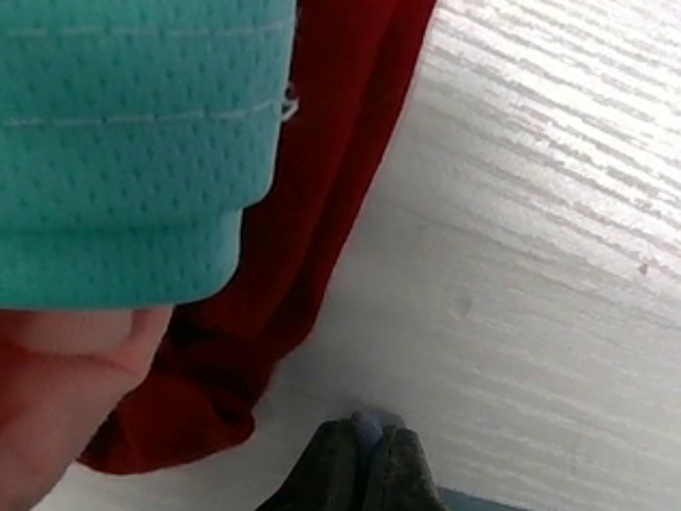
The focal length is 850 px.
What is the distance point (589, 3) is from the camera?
13.8 cm

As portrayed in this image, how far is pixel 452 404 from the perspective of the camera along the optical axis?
14.8cm

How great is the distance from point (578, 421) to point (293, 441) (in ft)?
0.169

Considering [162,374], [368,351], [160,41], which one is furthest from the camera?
[368,351]

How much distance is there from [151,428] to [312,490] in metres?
0.032

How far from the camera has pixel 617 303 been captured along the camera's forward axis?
0.143m

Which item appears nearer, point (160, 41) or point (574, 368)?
point (160, 41)

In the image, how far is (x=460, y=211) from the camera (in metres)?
0.144

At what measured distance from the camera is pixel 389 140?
139 millimetres

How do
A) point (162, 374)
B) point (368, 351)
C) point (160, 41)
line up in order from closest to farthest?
point (160, 41) → point (162, 374) → point (368, 351)

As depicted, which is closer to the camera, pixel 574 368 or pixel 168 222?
pixel 168 222

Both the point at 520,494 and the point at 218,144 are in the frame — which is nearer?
the point at 218,144

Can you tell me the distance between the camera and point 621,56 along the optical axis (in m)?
0.138

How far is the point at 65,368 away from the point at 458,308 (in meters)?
0.069

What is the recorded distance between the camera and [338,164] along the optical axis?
0.136 m

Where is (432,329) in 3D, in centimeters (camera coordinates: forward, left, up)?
(14.7, -1.6, -1.3)

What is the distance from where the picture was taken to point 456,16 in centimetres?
14.0

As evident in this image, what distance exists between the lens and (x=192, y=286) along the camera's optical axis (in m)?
0.070

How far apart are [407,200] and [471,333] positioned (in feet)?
0.084

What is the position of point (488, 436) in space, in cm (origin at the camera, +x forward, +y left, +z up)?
(14.8, -2.7, -3.3)

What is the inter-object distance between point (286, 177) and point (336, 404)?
1.67 inches

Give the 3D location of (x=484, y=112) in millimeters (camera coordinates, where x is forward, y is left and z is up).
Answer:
(141, -24, 23)

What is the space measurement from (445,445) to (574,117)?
61mm
